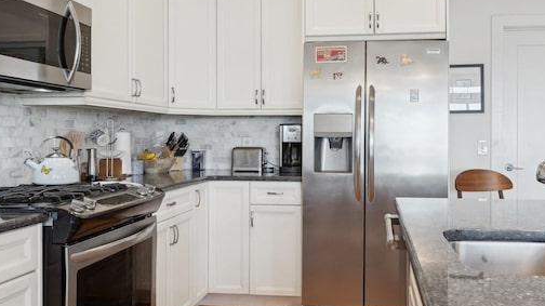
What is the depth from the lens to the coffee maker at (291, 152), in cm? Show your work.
Edges: (290, 123), (290, 174)
Physical size parallel to the image plane ≈ 37.9 cm
Size in pixels = 174 - 123 = 51 px
Focal length ≈ 460 px
Depth = focal length * physical size / size in pixels = 460 * 37.9 / 51 = 341.8 cm
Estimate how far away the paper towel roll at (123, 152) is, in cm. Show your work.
Edges: (122, 129), (123, 174)
Physical size parallel to the image plane ≈ 27.9 cm
Size in pixels = sqrt((123 - 122)^2 + (174 - 129)^2) = 45 px
Depth = focal length * physical size / size in pixels = 460 * 27.9 / 45 = 285.2 cm
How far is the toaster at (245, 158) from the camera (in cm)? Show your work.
Edges: (231, 160), (263, 160)
Physical size parallel to the image plane ≈ 24.3 cm
Size in pixels = 263 - 231 = 32 px
Depth = focal length * physical size / size in pixels = 460 * 24.3 / 32 = 349.3 cm
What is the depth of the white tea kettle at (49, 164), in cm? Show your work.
Edges: (24, 162), (76, 162)
Physical size parallel to the image plane ≈ 23.9 cm
Size in pixels = 76 - 24 = 52 px
Depth = focal length * physical size / size in pixels = 460 * 23.9 / 52 = 211.4 cm
